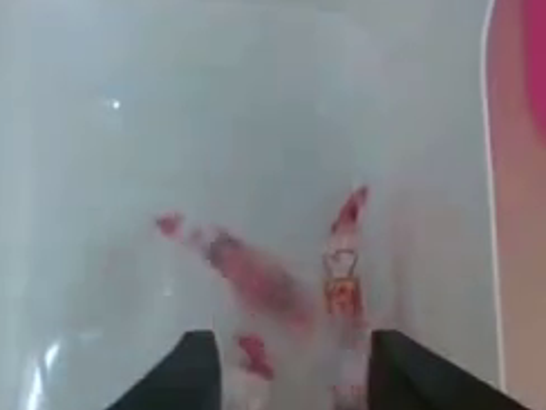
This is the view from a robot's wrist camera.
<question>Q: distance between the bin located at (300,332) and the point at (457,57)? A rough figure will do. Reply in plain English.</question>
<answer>It's about 3 in.</answer>
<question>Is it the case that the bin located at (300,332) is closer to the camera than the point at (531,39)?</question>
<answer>Yes</answer>
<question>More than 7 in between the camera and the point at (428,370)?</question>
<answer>No</answer>
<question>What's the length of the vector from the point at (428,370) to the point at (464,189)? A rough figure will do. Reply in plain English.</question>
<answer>Around 3 in.</answer>
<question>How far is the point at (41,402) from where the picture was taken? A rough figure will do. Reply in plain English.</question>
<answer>Somewhere near 7 in.</answer>
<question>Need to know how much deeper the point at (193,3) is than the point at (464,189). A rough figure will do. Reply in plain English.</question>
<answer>Depth difference is 2 in.</answer>
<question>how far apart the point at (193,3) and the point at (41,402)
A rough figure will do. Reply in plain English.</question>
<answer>~5 in</answer>
